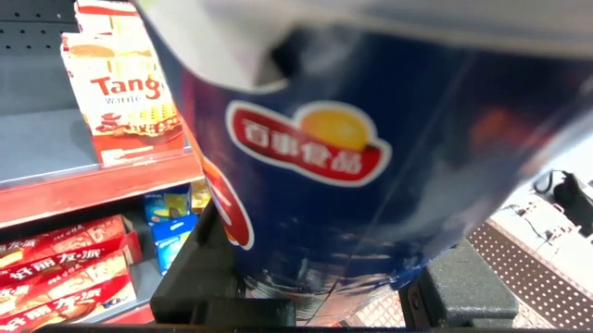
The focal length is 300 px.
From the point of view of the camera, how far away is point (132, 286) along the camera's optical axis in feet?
2.042

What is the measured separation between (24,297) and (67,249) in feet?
0.315

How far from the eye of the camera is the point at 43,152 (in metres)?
0.363

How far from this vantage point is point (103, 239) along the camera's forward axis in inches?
24.25

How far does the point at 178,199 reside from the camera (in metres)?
0.746

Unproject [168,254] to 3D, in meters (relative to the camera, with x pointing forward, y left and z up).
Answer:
(0.652, 0.271, -0.189)

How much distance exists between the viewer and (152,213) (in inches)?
29.38

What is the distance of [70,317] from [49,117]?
0.401m

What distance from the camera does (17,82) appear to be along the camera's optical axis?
44.5cm

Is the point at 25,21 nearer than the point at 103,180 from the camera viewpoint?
No

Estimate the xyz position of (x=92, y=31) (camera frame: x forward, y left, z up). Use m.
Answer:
(0.358, 0.240, 0.160)

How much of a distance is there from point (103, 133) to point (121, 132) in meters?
0.018

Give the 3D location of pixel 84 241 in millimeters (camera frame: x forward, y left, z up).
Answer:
(608, 420, -150)

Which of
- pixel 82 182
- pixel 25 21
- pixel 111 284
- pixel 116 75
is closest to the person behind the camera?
pixel 116 75

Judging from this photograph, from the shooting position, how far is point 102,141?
0.337m

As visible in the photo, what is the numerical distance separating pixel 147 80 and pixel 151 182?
0.138 metres

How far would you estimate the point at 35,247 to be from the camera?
22.62 inches

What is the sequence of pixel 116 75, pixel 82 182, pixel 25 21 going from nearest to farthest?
pixel 116 75 → pixel 82 182 → pixel 25 21

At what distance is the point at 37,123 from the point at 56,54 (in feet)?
0.625

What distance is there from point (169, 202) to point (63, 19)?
418mm

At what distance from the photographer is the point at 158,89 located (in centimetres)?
33.1

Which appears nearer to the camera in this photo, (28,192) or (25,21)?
(28,192)

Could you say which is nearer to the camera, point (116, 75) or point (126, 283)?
point (116, 75)
